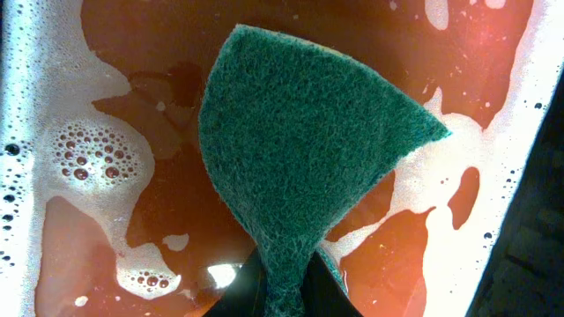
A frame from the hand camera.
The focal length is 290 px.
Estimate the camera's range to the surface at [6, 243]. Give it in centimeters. 8.4
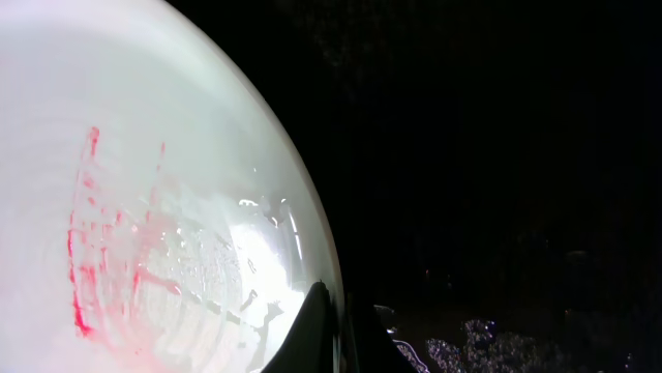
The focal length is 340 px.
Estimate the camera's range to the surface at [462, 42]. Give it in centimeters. 8.3
